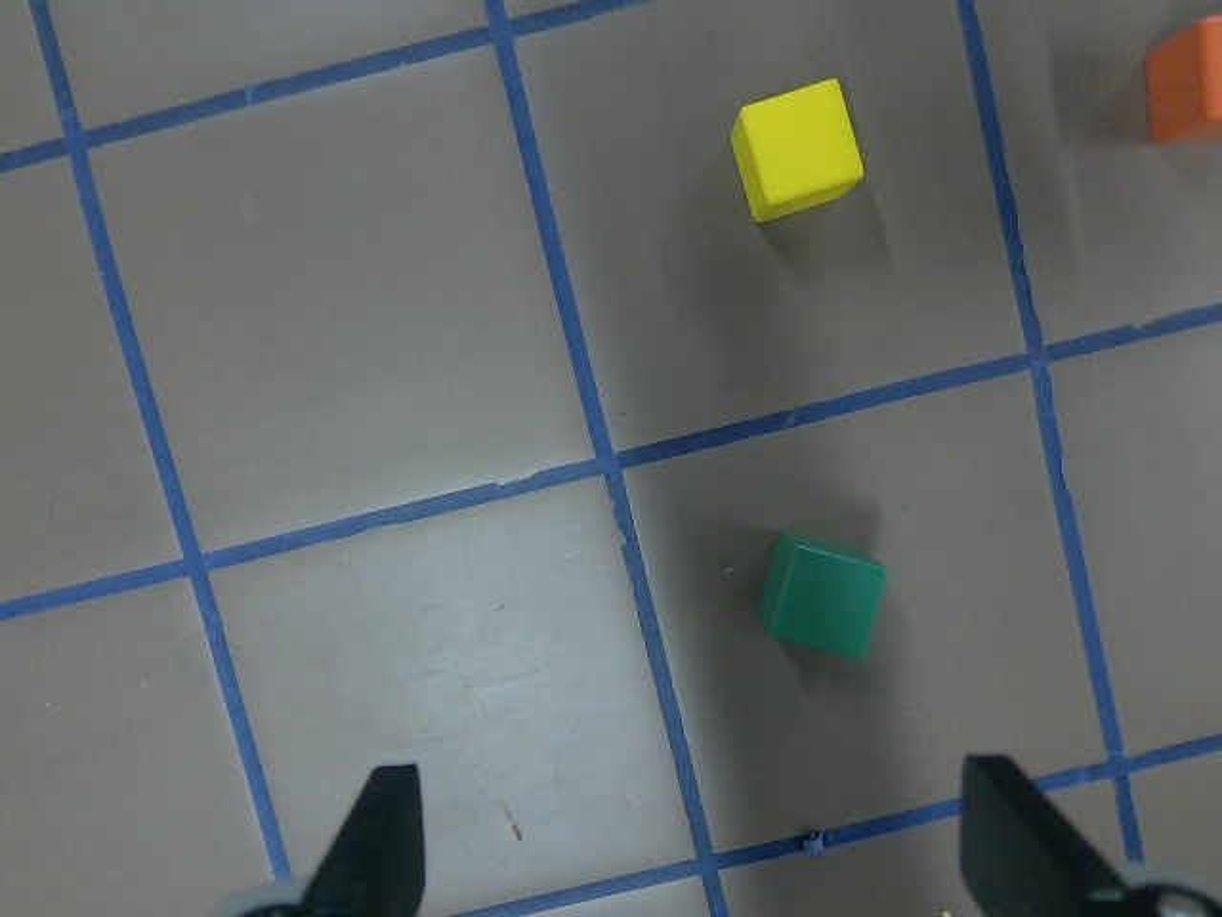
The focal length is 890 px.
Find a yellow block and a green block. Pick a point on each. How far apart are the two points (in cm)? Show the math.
Yellow block: pixel (795, 144), depth ≈ 42.7 cm
Green block: pixel (821, 600), depth ≈ 44.6 cm
Offset in the image plane ≈ 22.2 cm
Depth offset = 44.6 - 42.7 = 1.9 cm
Distance = √(offset in the image plane² + depth offset²) = √(22.2² + 1.9²) = 22.3 cm
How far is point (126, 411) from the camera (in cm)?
48.9
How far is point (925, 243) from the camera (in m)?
0.47
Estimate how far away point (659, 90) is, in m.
0.47
